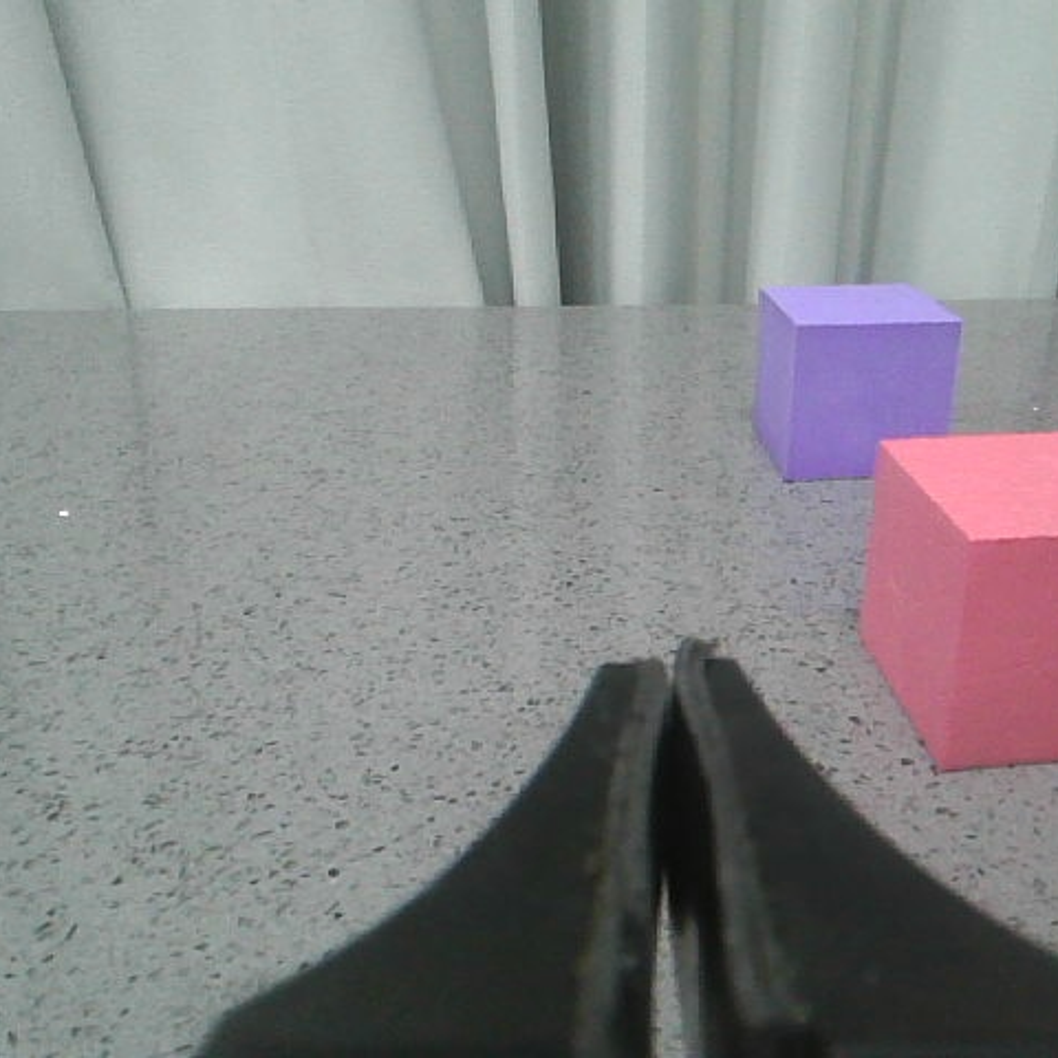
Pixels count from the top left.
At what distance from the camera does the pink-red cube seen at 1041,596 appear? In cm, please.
I'd say 23.1cm.
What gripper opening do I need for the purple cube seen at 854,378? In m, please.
The purple cube seen at 854,378: about 0.078m.
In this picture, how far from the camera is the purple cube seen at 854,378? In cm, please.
Roughly 38.5cm from the viewpoint.
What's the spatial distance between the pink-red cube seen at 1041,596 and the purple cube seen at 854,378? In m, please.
About 0.166m.
